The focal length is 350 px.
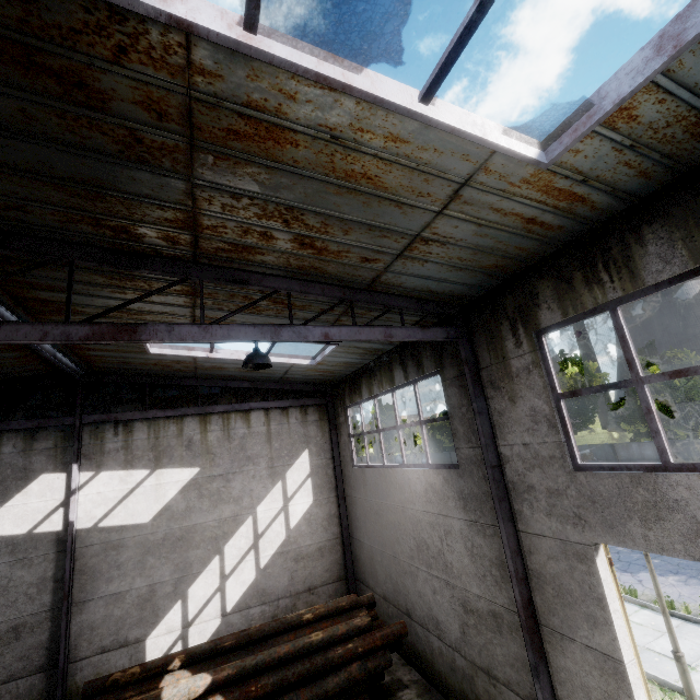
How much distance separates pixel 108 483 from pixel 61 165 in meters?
9.93

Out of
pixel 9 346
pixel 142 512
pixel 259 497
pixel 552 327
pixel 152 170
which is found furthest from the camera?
pixel 259 497

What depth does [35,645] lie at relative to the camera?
8781 millimetres

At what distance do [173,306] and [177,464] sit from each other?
6.76 metres

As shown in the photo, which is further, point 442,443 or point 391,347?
point 442,443

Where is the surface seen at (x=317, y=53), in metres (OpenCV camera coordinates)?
(-0.25, -2.27, 2.67)

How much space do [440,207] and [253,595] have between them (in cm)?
1216

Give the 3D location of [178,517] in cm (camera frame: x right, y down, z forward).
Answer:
(-523, 513, 1069)

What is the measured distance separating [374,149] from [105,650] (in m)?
13.3

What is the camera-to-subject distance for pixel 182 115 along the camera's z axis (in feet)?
9.64

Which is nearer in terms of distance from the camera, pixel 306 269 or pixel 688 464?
pixel 688 464

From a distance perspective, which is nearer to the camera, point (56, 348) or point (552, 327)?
point (552, 327)

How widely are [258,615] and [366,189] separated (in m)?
12.4

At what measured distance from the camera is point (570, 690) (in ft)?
16.5

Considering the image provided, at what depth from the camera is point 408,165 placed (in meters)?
3.54

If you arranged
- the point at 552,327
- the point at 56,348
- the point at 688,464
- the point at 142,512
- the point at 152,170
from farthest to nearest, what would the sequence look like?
the point at 142,512
the point at 56,348
the point at 552,327
the point at 688,464
the point at 152,170

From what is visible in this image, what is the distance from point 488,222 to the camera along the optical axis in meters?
4.45

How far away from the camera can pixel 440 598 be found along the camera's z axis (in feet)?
25.3

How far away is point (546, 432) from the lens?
530 cm

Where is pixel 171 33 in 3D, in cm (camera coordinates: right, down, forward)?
(-122, -215, 238)

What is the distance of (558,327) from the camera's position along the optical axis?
5156 millimetres

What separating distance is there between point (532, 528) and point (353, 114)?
6187 millimetres

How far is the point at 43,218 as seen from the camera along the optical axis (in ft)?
13.4
